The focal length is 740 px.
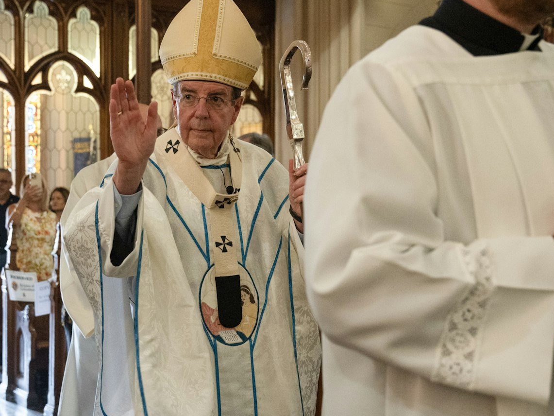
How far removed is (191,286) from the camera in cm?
234

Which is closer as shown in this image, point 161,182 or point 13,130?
point 161,182

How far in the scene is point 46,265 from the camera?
244 inches

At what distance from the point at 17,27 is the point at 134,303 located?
215 inches

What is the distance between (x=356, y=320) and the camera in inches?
48.3

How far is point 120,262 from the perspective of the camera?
2170 millimetres

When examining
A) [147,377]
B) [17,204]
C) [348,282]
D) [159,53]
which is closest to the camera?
[348,282]

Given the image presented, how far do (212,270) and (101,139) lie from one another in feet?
18.0

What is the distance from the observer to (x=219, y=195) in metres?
2.45

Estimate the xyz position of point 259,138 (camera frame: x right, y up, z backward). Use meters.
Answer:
(-0.11, 0.43, -4.61)

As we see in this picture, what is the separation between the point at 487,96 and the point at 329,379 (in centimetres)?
61

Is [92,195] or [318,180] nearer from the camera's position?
[318,180]

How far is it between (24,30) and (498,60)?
6341 millimetres

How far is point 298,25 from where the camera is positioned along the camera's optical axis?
7.83 metres

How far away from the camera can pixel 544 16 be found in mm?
1452

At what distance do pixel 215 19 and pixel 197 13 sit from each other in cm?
7

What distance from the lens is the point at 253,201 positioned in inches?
101

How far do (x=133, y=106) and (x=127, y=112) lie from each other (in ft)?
0.10

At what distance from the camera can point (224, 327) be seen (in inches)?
93.4

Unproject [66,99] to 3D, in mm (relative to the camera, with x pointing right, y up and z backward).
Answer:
(-3207, 1649, -11207)

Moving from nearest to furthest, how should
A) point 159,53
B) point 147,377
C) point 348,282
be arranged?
point 348,282 → point 147,377 → point 159,53

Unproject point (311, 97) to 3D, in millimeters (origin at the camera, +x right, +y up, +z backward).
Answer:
(360, 1156, -7849)

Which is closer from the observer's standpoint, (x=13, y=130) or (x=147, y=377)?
(x=147, y=377)
